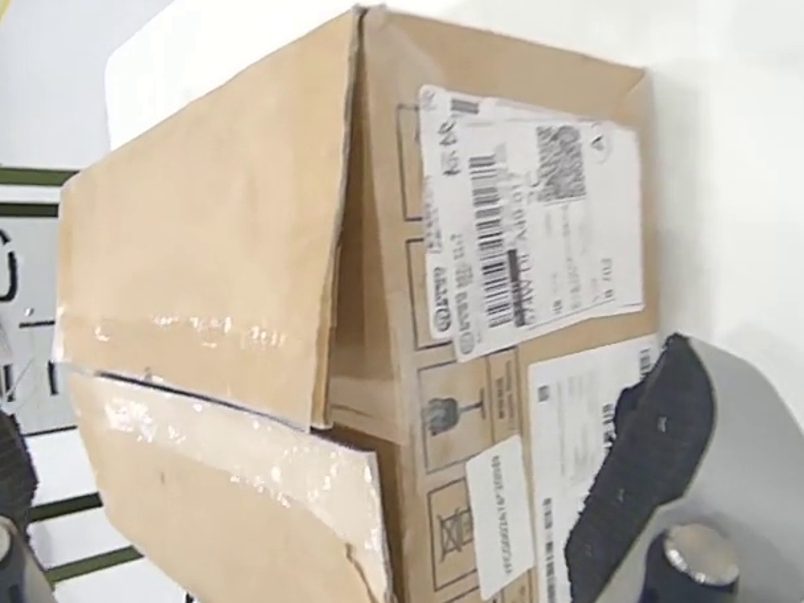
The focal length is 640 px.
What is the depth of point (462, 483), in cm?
19.6
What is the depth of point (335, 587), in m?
0.213
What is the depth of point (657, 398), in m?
0.095
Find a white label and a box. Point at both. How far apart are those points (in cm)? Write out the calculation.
White label: pixel (533, 197), depth ≈ 21.1 cm
Box: pixel (345, 397), depth ≈ 20.3 cm
Gap across the image ≈ 9.2 cm
Depth gap = 21.1 - 20.3 = 0.8 cm
Straight-line distance = √(gap across the image² + depth gap²) = √(9.2² + 0.8²) = 9.2 cm
